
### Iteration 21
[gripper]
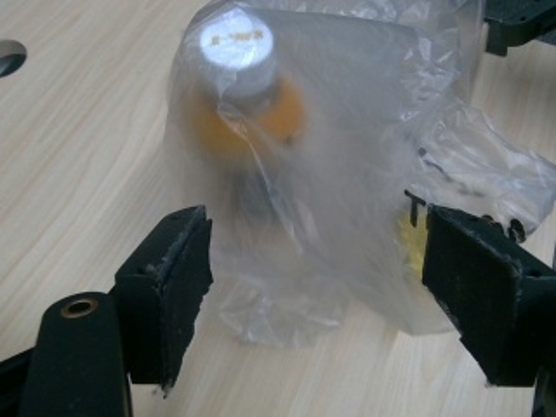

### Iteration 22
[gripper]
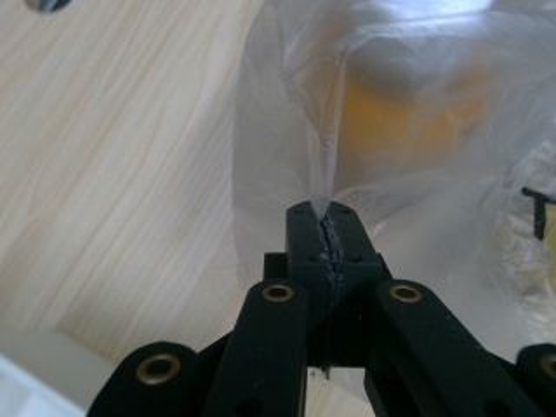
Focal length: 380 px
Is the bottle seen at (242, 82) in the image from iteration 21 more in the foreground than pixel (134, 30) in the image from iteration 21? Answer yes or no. Yes
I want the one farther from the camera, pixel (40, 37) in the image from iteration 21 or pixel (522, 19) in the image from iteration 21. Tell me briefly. Pixel (40, 37) in the image from iteration 21.
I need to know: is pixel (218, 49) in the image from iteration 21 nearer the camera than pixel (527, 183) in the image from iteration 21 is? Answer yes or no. Yes
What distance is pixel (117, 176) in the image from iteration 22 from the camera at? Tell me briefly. About 0.262 meters from the camera.
